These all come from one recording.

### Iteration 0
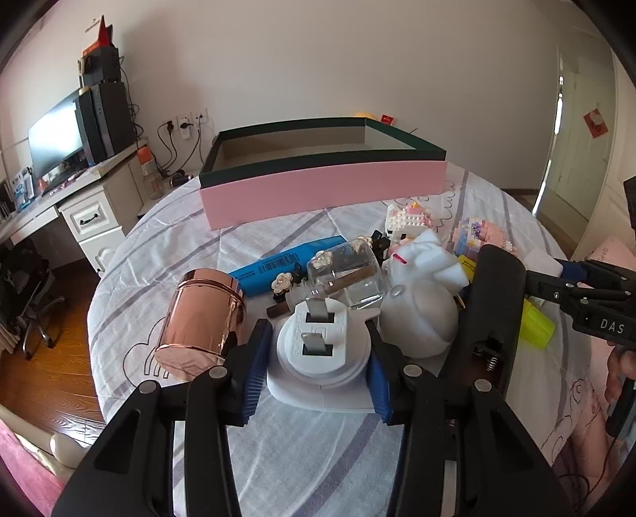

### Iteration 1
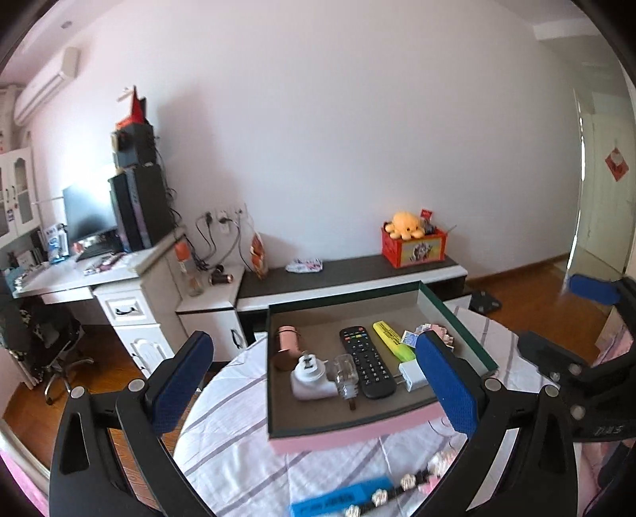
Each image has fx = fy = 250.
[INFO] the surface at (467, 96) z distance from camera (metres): 1.07
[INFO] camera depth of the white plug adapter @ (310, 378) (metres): 0.27
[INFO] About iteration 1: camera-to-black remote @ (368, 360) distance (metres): 0.31
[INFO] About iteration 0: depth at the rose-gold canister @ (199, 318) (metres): 0.10
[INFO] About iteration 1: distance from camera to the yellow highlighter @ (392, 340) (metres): 0.35
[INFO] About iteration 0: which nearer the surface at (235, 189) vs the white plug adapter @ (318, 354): white plug adapter @ (318, 354)
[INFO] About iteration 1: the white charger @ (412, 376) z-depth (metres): 0.27
